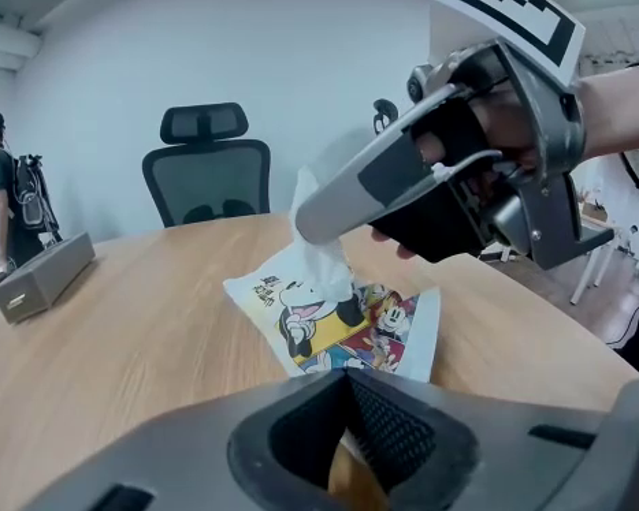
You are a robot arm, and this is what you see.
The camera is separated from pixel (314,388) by 8 centimeters.
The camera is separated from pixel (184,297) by 21 centimeters.
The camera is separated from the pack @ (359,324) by 11 centimeters.
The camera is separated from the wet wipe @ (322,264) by 13 centimeters.
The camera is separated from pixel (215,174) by 82 centimeters.
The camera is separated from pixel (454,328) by 14 centimeters.
